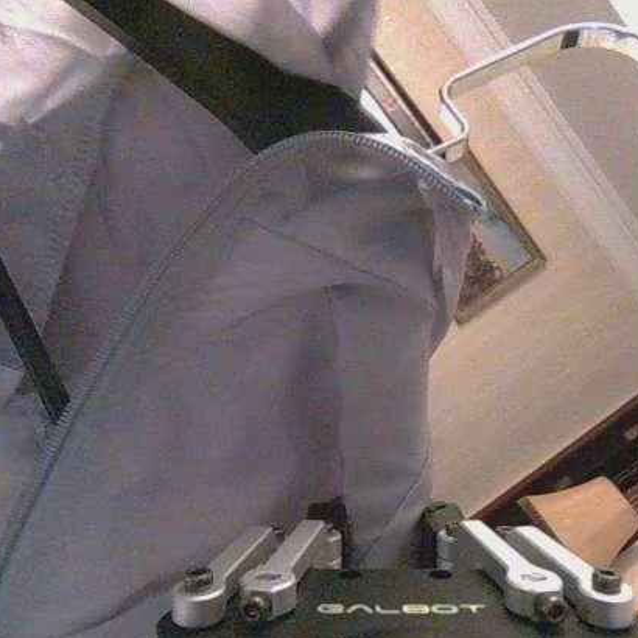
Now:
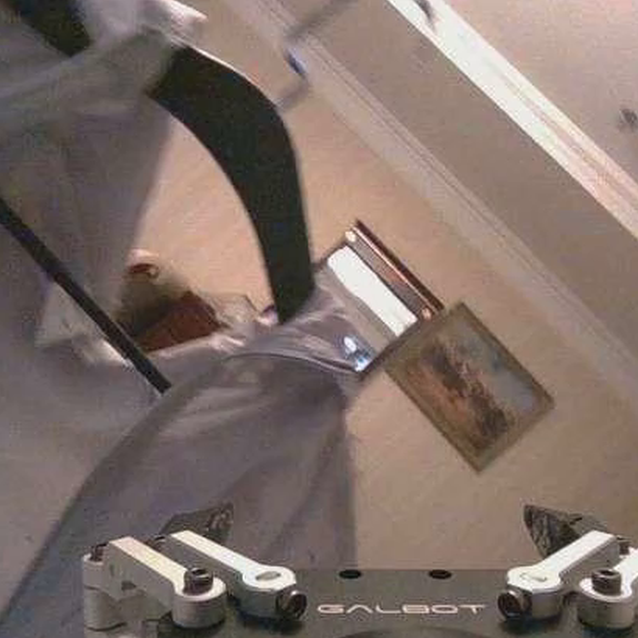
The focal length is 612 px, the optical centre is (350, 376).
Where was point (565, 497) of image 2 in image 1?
[545, 354]
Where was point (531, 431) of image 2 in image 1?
[519, 290]
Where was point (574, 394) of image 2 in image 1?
[568, 255]
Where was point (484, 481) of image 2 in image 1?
[468, 333]
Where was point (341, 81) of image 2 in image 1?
out of view
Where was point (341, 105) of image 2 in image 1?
out of view
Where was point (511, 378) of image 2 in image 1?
[506, 233]
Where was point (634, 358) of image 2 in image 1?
[635, 223]
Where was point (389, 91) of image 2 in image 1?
out of view
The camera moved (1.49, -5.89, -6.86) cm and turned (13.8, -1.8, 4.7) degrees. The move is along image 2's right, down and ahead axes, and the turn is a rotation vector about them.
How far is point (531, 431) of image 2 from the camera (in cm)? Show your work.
Match in image 1: (519, 290)
Lens distortion: small
Corrected for the turn = (519, 290) rotated by (-13.8, 1.8, -4.7) degrees = (537, 424)
Shift in y = 424 - 431 = -7 px, too small to triangulate
Depth by eye: about 359.7 cm
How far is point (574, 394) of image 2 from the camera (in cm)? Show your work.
Match in image 1: (568, 255)
Lens distortion: small
Corrected for the turn = (568, 255) rotated by (-13.8, 1.8, -4.7) degrees = (580, 385)
Shift in y = 385 - 394 = -9 px, too small to triangulate
Depth by eye: about 361.7 cm
